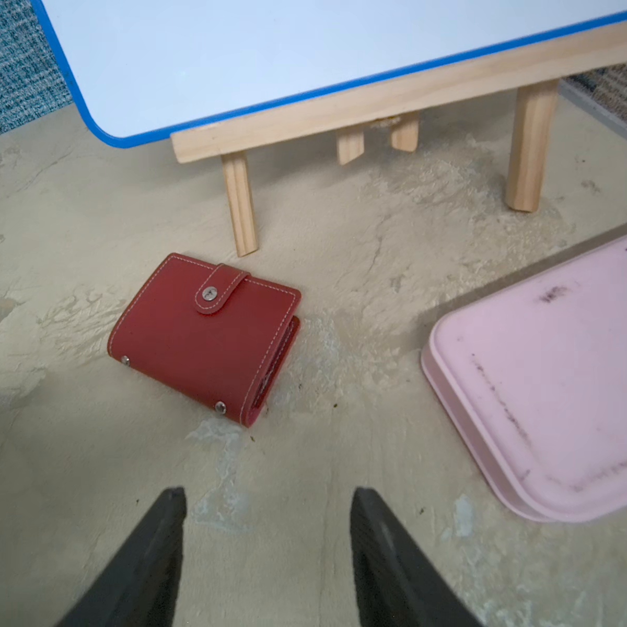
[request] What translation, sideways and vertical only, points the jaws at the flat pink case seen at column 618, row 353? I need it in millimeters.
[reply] 148 right, 6 up
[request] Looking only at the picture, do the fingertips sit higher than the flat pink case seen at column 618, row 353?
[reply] no
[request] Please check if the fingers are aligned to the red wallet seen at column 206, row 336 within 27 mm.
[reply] no
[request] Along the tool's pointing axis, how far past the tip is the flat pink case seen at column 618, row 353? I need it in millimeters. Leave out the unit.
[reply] 65
